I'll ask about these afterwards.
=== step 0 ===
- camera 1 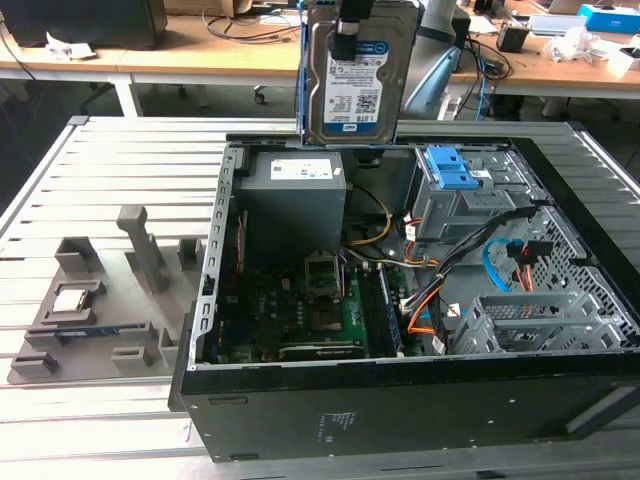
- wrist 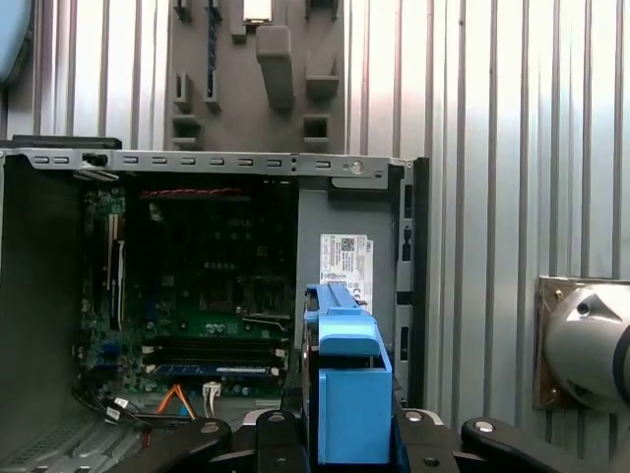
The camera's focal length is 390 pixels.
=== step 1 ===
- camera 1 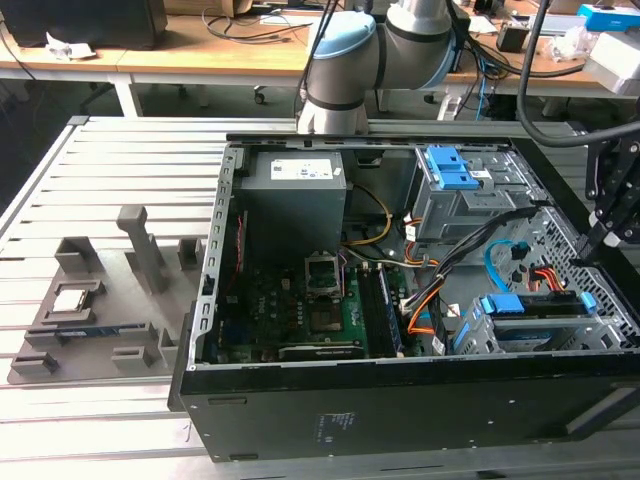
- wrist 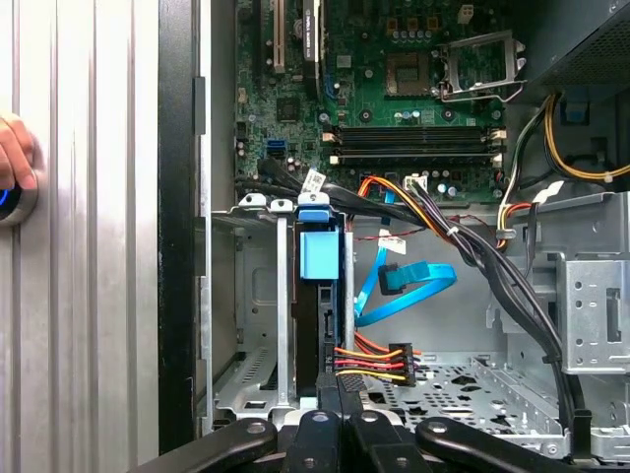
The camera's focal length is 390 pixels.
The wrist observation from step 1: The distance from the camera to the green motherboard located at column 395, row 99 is 0.356 metres.
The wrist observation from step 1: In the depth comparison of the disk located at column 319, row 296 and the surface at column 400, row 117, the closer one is the disk located at column 319, row 296.
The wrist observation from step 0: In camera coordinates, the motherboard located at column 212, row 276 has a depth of 0.453 metres.
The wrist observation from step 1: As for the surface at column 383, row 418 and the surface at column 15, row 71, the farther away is the surface at column 15, row 71.
